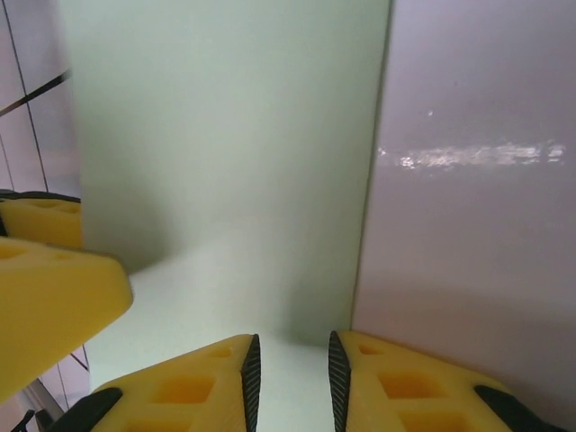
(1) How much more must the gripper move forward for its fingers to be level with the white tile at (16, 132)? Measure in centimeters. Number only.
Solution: 19.5
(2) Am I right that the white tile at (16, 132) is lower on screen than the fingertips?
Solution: no
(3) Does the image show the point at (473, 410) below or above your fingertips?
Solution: below
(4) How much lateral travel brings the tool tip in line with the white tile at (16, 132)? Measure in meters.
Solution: left: 0.205
